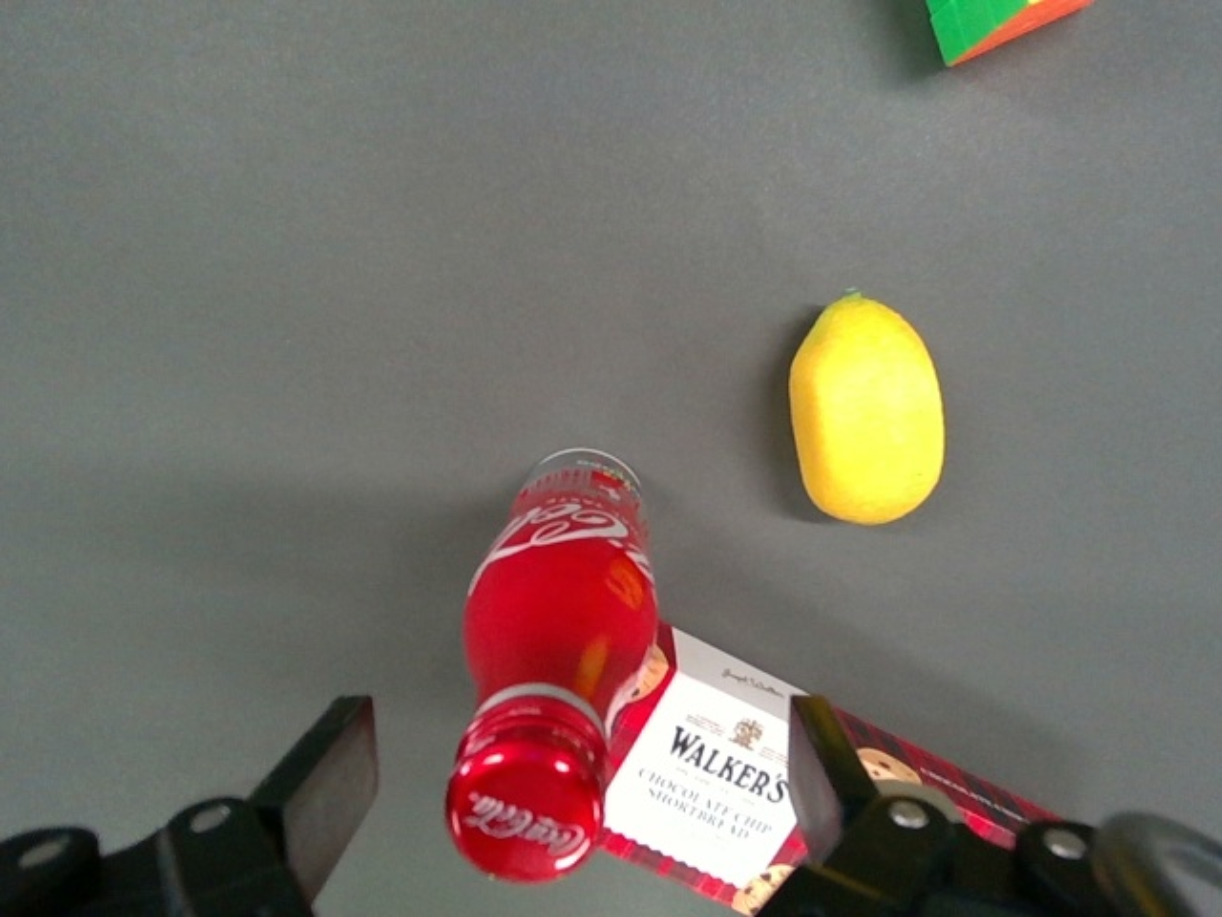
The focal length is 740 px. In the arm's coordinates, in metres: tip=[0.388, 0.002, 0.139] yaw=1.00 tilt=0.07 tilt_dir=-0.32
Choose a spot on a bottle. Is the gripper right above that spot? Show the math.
Bottle: at (562, 602)
Where the gripper would land: (573, 712)
Error right in the image ≈ -0.003 m
Error up in the image ≈ 0.016 m
Image right, in the arm's axes = (cos(yaw), sin(yaw)) = (cos(1.00), sin(1.00)) = (0.540, 0.841)
Image up, in the arm's axes = (-sin(yaw), cos(yaw)) = (-0.841, 0.540)
Move = error right × image right + error up × image up = -0.003 × (0.540, 0.841) + 0.016 × (-0.841, 0.540) = (-0.015, 0.006) m
Target = tip + move = (0.388, 0.002) + (-0.015, 0.006) = (0.373, 0.008) m
Length of the move = √((-0.015)² + 0.006²) = 0.016 m
Lined up (within 0.02 m)? 0.016 < 0.02, so yes
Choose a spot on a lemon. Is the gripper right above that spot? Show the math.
Lemon: at (863, 381)
Where the gripper would land: (573, 712)
Error right in the image ≈ 0.095 m
Error up in the image ≈ 0.057 m
Image right, in the arm's axes = (cos(yaw), sin(yaw)) = (cos(1.00), sin(1.00)) = (0.540, 0.841)
Image up, in the arm's axes = (-sin(yaw), cos(yaw)) = (-0.841, 0.540)
Move = error right × image right + error up × image up = 0.095 × (0.540, 0.841) + 0.057 × (-0.841, 0.540) = (0.003, 0.111) m
Target = tip + move = (0.388, 0.002) + (0.003, 0.111) = (0.391, 0.113) m
Length of the move = √(0.003² + 0.111²) = 0.111 m
Lined up (within 0.02 m)? 0.111 ≥ 0.02, so no
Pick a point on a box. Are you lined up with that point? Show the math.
Box: at (701, 816)
Where the gripper would land: (573, 712)
Error right in the image ≈ 0.040 m
Error up in the image ≈ -0.113 m
Image right, in the arm's axes = (cos(yaw), sin(yaw)) = (cos(1.00), sin(1.00)) = (0.540, 0.841)
Image up, in the arm's axes = (-sin(yaw), cos(yaw)) = (-0.841, 0.540)
Move = error right × image right + error up × image up = 0.040 × (0.540, 0.841) + (-0.113) × (-0.841, 0.540) = (0.117, -0.027) m
Target = tip + move = (0.388, 0.002) + (0.117, -0.027) = (0.505, -0.025) m
Length of the move = √(0.117² + (-0.027)²) = 0.120 m
Lined up (within 0.02 m)? 0.120 ≥ 0.02, so no
